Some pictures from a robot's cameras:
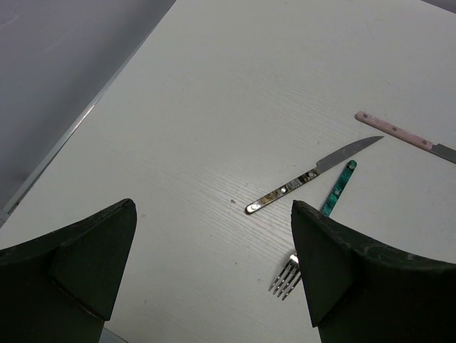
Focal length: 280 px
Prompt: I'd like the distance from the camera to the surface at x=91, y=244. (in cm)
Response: 10.0 cm

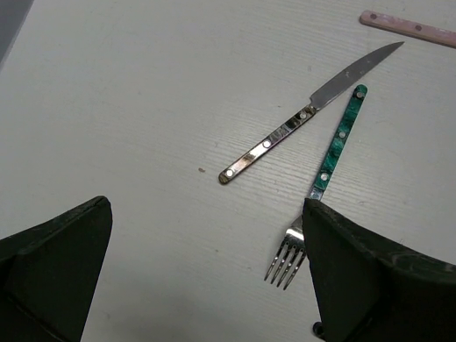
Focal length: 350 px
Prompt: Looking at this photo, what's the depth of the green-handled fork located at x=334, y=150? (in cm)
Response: 33.2 cm

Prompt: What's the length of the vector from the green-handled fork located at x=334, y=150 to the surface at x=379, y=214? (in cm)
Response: 7.3 cm

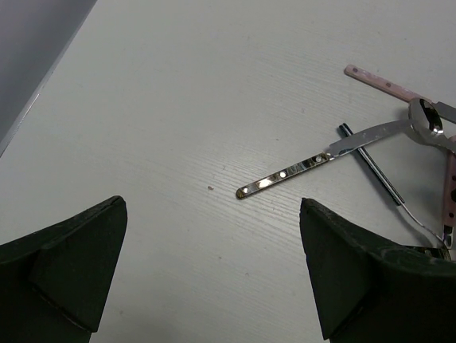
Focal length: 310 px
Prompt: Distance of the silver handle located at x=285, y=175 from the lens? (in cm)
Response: 36.9 cm

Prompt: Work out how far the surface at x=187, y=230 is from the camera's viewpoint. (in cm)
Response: 35.5 cm

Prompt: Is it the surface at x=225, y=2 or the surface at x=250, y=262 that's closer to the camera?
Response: the surface at x=250, y=262

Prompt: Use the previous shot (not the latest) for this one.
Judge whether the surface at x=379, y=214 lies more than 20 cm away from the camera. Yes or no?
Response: yes

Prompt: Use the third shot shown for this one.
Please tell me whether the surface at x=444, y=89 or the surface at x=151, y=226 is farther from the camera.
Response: the surface at x=444, y=89

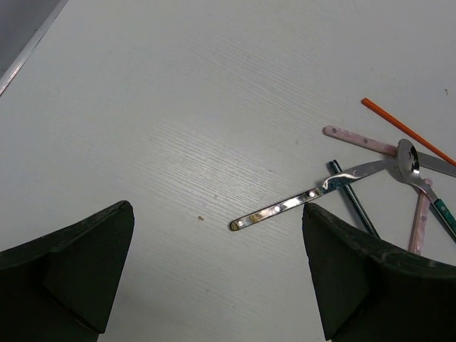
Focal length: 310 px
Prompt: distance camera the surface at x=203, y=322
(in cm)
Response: 32.6 cm

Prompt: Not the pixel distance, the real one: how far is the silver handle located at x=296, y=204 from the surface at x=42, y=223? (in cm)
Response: 27.9 cm

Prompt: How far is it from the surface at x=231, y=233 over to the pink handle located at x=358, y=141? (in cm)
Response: 20.6 cm

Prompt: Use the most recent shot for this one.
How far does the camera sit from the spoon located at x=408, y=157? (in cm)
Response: 38.7 cm

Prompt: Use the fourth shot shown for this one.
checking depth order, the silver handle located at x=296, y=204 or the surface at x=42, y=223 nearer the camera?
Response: the surface at x=42, y=223

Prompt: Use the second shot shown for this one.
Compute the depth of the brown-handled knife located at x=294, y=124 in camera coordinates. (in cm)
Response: 33.8 cm

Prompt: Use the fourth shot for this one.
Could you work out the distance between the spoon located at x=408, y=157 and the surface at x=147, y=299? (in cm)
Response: 35.7 cm

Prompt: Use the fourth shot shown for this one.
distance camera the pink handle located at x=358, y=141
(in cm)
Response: 40.0 cm

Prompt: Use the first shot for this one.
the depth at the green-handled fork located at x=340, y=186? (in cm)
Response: 38.0 cm

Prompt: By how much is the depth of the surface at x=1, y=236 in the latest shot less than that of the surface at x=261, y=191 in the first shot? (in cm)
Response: 7.8 cm

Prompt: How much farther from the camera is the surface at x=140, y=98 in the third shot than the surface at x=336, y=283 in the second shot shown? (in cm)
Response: 28.9 cm

